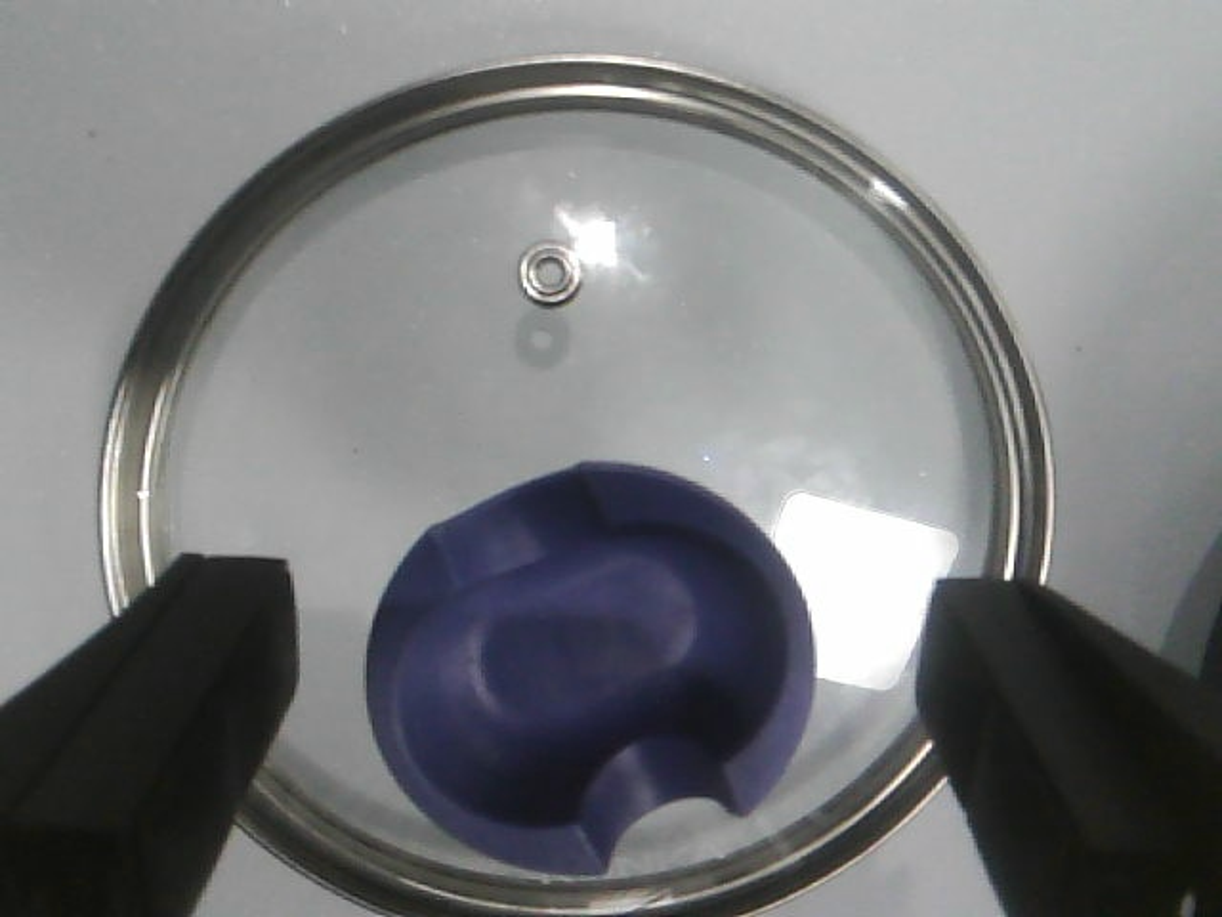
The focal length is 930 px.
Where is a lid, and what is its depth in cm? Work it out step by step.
Position in the image: (527, 268)
Endpoints: (104, 485), (1049, 485)
Span in pixels = 1049 - 104 = 945 px
True span ≈ 17.7 cm
Distance = focal length × true span / span in pixels = 930 × 17.7 / 945 = 17.4 cm
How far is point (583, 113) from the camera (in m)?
0.166
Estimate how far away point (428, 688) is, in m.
0.129
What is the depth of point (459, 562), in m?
0.125
